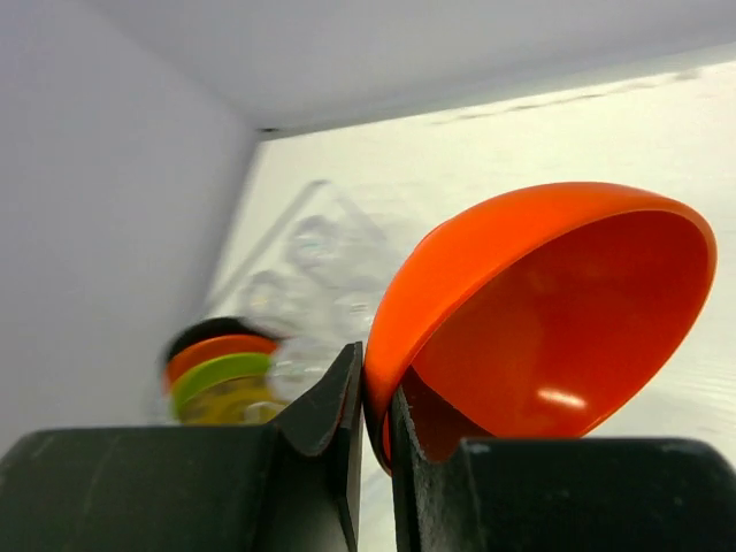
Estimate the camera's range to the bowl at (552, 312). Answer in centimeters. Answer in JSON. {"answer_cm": 17.1}
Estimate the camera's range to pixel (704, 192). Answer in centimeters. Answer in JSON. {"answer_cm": 38.1}
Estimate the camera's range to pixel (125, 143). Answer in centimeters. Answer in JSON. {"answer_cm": 67.9}
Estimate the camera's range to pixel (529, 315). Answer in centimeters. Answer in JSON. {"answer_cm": 17.3}
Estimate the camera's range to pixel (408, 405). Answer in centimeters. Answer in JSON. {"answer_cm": 9.2}
